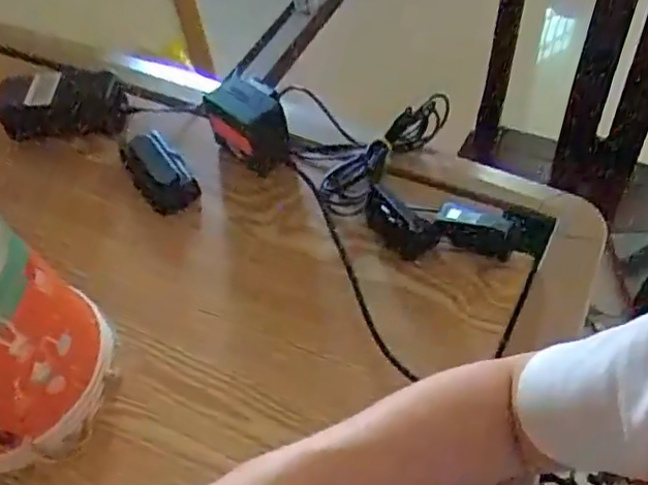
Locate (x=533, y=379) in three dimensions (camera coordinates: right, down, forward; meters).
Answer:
(0.128, 0.084, 0.412)

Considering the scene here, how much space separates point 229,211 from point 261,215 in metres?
0.035

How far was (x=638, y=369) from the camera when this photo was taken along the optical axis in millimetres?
349

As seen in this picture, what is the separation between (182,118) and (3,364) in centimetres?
37.0

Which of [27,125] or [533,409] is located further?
[27,125]

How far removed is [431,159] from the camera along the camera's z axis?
2.328 ft

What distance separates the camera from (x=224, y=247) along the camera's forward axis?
649 millimetres

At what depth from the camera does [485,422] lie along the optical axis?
1.499 feet

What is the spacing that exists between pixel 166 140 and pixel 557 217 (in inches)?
16.22

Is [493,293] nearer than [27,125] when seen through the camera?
Yes

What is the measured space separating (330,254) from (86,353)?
0.742ft

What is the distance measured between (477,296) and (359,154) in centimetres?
19.5

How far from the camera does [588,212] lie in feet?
2.159

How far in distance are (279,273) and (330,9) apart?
98.1cm

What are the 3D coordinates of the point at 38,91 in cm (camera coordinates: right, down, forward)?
(-30.9, -16.4, 75.1)

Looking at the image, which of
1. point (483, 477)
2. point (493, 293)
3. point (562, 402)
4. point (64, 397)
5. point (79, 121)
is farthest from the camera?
point (79, 121)

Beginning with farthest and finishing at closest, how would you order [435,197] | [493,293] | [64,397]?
[435,197] → [493,293] → [64,397]

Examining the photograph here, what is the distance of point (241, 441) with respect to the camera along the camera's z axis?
0.533m

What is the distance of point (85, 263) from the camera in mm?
670

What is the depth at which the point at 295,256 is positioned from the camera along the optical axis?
634mm

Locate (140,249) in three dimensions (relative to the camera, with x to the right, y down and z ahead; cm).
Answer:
(-17.9, 0.7, 66.9)

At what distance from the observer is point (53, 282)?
52.6cm

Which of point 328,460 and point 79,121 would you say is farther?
point 79,121
